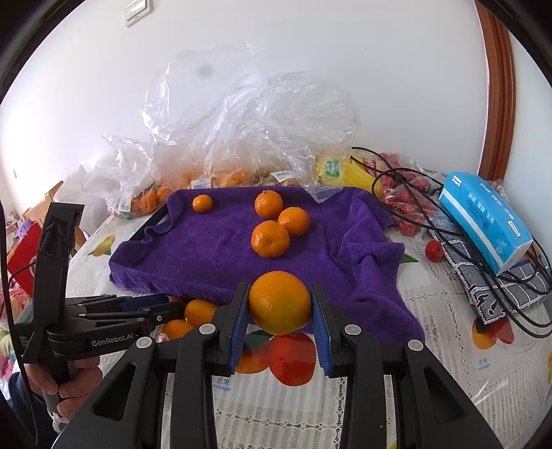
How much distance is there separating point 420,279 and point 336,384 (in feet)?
0.481

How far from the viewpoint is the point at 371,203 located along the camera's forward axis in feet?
0.868

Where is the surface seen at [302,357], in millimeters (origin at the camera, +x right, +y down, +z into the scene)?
(19, 104, 159)

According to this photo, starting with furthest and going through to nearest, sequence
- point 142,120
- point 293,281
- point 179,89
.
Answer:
point 142,120
point 179,89
point 293,281

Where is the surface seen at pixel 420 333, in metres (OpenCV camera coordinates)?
(0.124, 0.086, 0.143)

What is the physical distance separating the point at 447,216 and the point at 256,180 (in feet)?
1.037

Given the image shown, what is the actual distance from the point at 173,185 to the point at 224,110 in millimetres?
202

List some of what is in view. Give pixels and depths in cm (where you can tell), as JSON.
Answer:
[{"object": "blue tissue pack", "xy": [486, 214]}, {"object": "small red fruit", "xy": [434, 250], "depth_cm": 21.1}, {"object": "towel", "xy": [224, 249], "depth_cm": 27.5}]

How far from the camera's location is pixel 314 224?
290 mm

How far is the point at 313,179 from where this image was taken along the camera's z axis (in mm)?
242

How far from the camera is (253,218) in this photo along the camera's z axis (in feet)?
1.061

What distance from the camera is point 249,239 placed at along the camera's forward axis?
286mm

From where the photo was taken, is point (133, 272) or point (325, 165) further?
point (325, 165)

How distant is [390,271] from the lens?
0.196 metres

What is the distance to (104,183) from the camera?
0.318 m

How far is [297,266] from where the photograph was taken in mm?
237

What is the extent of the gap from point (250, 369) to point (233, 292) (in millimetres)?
71

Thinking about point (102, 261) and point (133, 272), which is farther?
point (102, 261)
